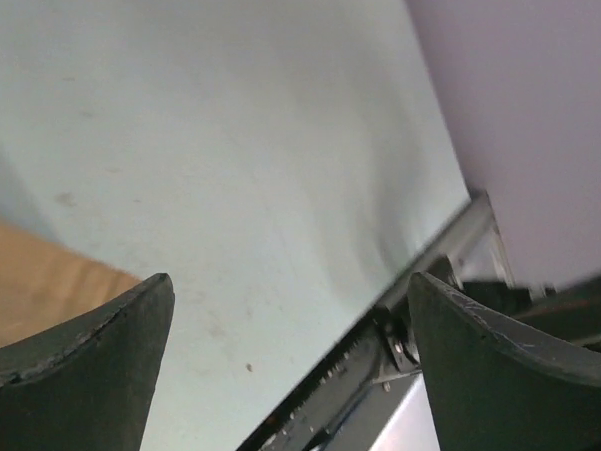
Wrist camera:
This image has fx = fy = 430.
In the depth comparison of the spot at (460, 104) and the spot at (256, 216), the closer one is the spot at (256, 216).
Relative to the camera, the spot at (53, 261) sits at a depth of 31.0cm.
The estimated depth of the spot at (355, 422) from the camera is 50.4cm.
The estimated distance from the spot at (256, 216) to the spot at (361, 439) is 29.5cm.
Seen from the camera, the spot at (361, 439) lies at a depth of 50.7cm.
The z-distance from the camera to the spot at (590, 152) is 66.8cm.
In this image, the depth of the spot at (276, 313) is roughly 44.6cm.
